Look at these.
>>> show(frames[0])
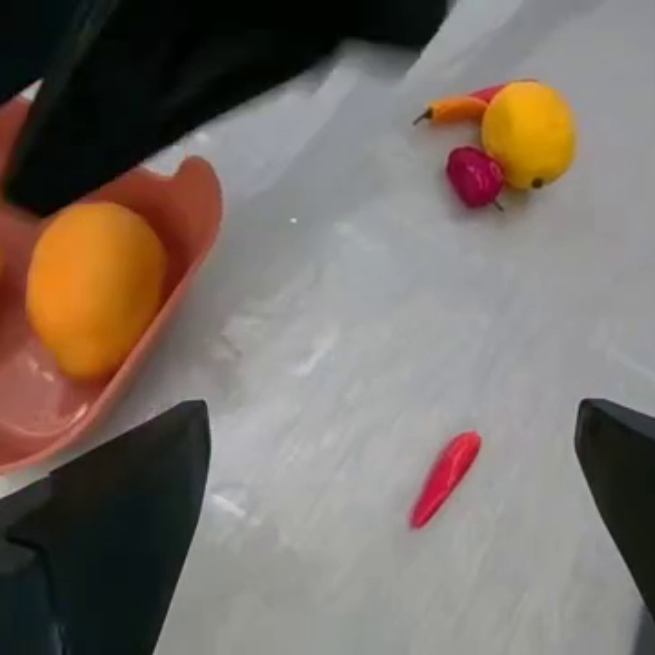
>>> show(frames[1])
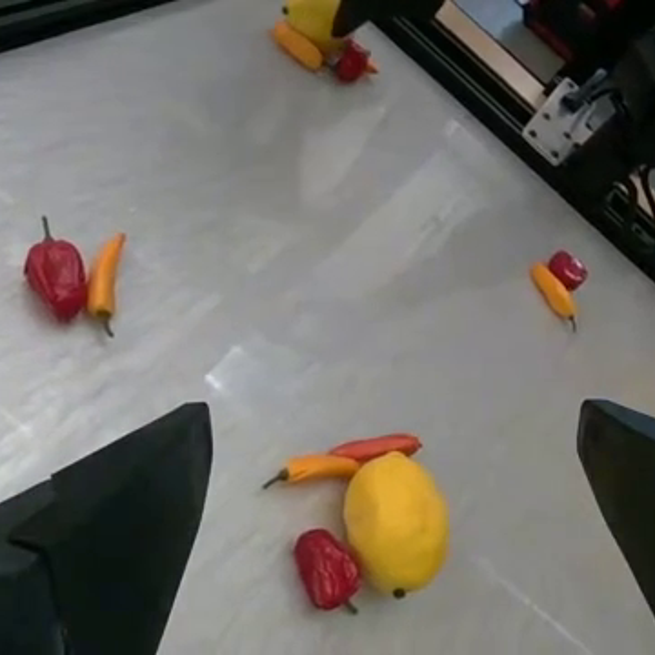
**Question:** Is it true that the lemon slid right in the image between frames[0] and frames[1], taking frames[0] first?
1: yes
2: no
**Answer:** 2

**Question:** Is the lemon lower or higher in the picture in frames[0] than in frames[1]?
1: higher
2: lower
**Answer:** 1

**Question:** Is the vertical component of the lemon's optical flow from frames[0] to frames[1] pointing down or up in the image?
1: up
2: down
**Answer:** 2

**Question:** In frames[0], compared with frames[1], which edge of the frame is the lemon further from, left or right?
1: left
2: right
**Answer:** 1

